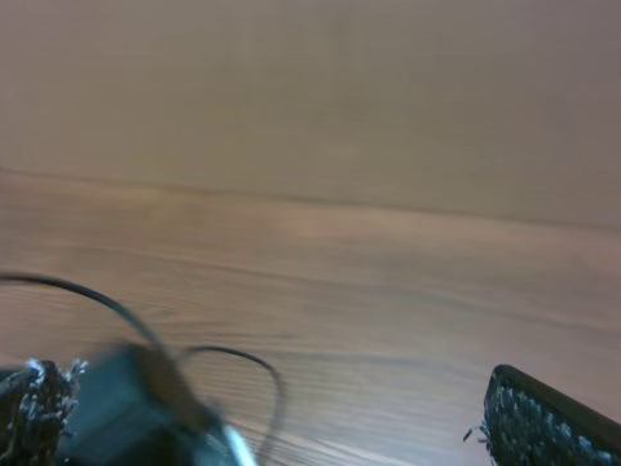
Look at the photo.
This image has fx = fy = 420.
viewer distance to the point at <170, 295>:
25 inches
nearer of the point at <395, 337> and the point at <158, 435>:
the point at <158, 435>
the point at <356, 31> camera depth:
20 inches
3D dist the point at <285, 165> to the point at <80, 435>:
22 inches
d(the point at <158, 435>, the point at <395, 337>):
16 inches
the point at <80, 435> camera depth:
7 inches
